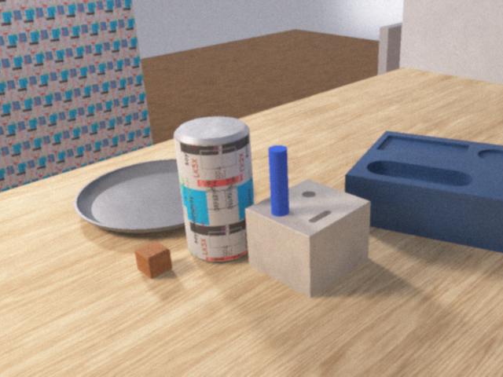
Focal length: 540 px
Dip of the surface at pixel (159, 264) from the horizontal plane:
90°
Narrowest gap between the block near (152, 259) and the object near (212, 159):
2.3 centimetres
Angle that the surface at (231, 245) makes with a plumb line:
0°
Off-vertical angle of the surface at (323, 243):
0°
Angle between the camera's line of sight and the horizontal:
25°
